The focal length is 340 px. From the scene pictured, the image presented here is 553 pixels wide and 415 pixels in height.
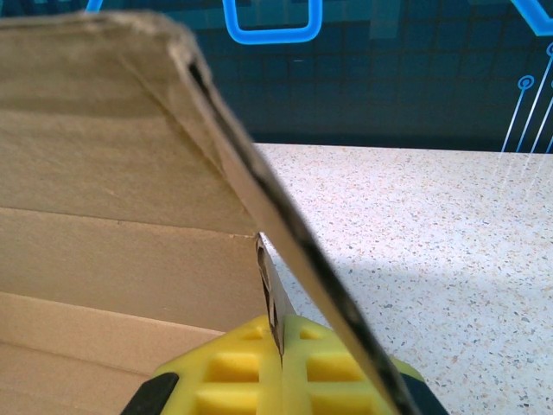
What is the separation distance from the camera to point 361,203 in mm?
391

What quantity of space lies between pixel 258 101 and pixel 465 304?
15.49 inches

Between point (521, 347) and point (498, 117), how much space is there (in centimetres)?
33.5

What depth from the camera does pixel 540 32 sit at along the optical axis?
0.39 metres

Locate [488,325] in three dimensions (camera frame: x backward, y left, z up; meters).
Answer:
(-0.256, -0.161, -0.087)

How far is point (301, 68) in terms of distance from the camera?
0.48 metres

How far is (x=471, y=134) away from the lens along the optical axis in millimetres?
476

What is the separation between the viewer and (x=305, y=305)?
28.4 centimetres

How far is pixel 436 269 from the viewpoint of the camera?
11.96 inches

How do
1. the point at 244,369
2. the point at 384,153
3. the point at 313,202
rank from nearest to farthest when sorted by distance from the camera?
the point at 244,369, the point at 313,202, the point at 384,153

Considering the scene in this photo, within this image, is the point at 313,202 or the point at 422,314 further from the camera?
the point at 313,202

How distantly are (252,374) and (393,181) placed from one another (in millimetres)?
385

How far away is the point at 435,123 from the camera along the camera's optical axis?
1.572ft

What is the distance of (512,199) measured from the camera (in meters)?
0.37

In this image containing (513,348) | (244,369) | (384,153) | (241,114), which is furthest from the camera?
(241,114)

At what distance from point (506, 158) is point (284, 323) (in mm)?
479

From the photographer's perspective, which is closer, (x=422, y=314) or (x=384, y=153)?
(x=422, y=314)

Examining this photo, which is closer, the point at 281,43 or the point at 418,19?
the point at 418,19

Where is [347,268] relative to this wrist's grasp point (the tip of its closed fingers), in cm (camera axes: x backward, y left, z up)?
(-22.0, -6.3, -1.9)

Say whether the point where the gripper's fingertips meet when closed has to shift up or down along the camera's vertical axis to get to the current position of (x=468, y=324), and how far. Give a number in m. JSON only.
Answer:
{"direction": "down", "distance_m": 0.053}

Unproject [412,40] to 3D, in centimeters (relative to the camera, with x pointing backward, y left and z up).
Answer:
(-42.6, -17.1, 21.7)

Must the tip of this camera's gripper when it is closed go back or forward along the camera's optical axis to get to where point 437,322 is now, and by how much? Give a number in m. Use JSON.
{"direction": "forward", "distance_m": 0.169}

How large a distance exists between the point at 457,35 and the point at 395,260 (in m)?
0.30

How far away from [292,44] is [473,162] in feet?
0.95

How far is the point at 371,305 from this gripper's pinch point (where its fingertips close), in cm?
20.6

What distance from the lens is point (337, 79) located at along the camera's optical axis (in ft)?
1.56

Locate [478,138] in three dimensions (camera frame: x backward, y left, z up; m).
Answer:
(-0.478, -0.286, 0.103)
